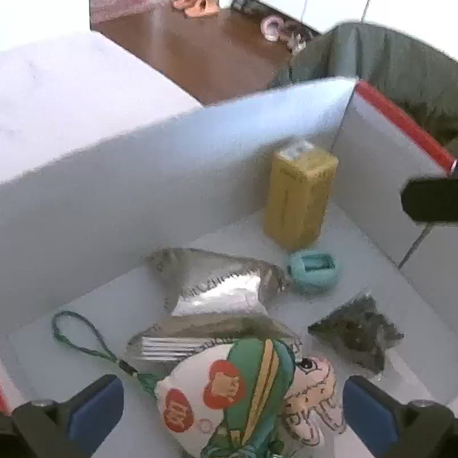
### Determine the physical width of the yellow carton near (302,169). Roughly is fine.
4cm

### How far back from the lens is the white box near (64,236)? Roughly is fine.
21cm

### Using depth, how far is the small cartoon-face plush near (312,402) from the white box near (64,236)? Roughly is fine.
16cm

